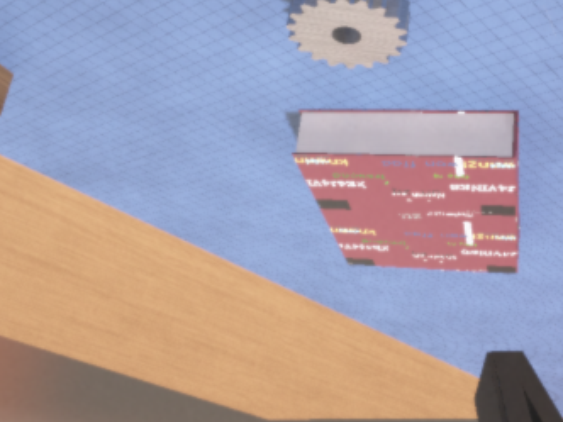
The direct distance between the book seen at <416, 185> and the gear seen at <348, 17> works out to 14.8 cm.
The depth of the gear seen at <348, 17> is 38.2 cm.
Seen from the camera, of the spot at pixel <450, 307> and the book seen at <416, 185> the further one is the spot at pixel <450, 307>.
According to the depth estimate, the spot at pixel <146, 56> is 47.2 cm from the camera.
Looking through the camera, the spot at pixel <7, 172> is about 270.7 cm away.
